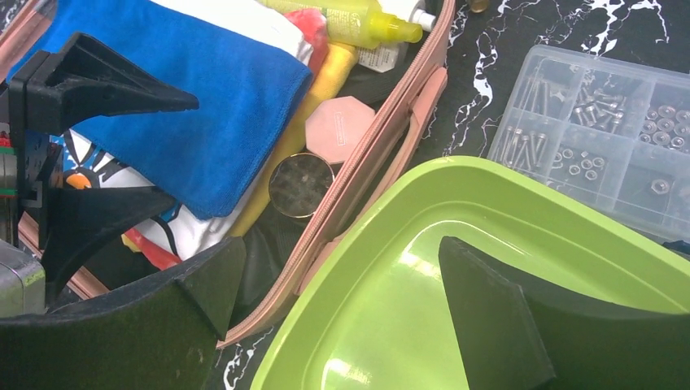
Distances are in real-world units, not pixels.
### What's the distance between pixel <382, 175> and pixel <286, 117>?
9.0 centimetres

### is pixel <286, 117> further away than 10 centimetres from cam
(yes/no)
yes

### Quick one: pixel <121, 326> or pixel <595, 110>, which is farther out from the camera?
pixel <595, 110>

